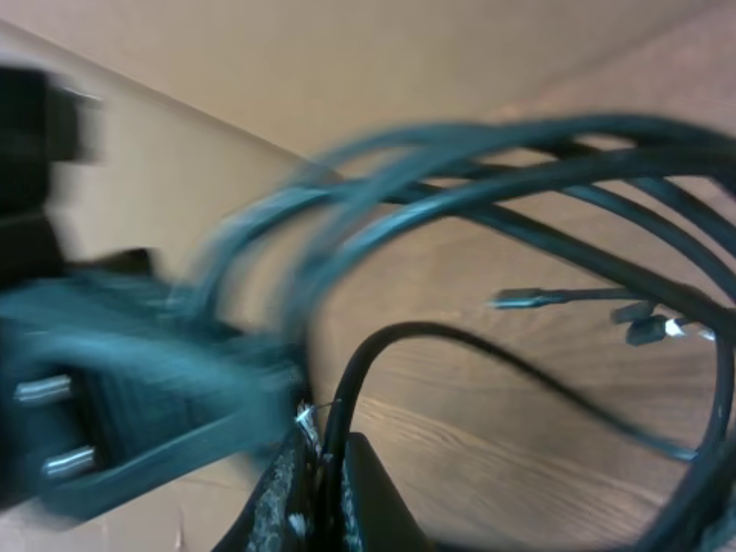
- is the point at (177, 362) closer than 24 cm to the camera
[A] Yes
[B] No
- [A] Yes
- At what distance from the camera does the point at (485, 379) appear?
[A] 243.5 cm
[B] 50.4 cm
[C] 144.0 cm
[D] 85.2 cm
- [B] 50.4 cm
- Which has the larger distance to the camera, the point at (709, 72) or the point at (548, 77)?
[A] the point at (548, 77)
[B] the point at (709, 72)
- [A] the point at (548, 77)
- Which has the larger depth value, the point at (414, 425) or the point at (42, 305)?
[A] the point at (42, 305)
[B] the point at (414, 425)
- [B] the point at (414, 425)
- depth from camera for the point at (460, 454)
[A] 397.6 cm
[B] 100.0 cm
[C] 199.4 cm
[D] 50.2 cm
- [D] 50.2 cm
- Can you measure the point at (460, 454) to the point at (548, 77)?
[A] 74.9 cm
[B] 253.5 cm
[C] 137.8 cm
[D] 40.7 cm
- [D] 40.7 cm
